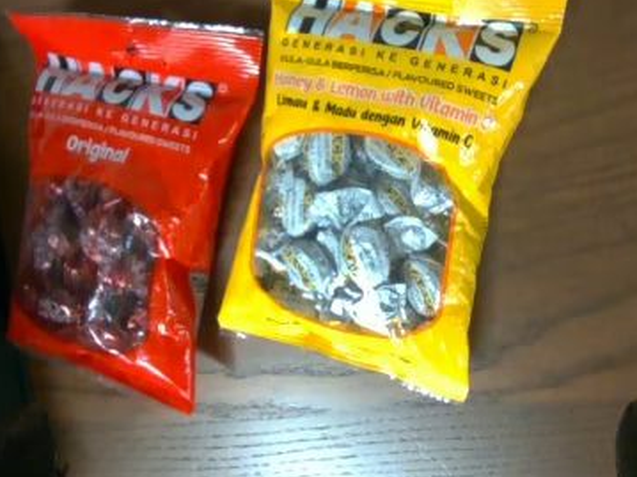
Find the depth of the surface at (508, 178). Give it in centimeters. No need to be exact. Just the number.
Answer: 23
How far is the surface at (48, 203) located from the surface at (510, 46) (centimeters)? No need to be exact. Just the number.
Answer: 21
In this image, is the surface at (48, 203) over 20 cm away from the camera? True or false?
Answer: True.
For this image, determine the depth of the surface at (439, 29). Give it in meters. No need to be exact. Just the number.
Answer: 0.21
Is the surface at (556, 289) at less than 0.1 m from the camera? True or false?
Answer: False.
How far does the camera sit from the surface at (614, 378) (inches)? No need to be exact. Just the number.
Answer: 9
